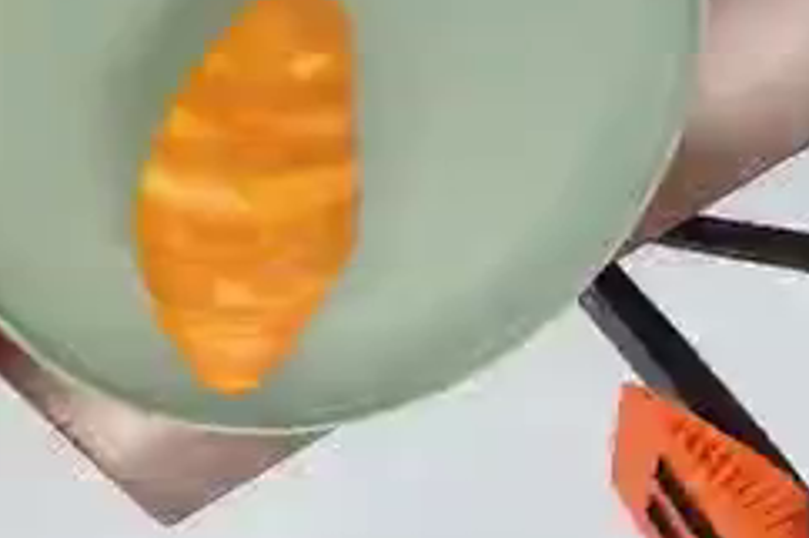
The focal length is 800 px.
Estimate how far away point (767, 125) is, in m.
0.318
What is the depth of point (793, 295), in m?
1.477
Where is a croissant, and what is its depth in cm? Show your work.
Location: (252, 188)
Edge pixels: (138, 188), (356, 188)
Size in the image = 356 - 138 = 218 px
Real size ≈ 6.5 cm
Depth = focal length × real size / size in the image = 800 × 6.5 / 218 = 23.9 cm
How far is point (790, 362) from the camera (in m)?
1.586
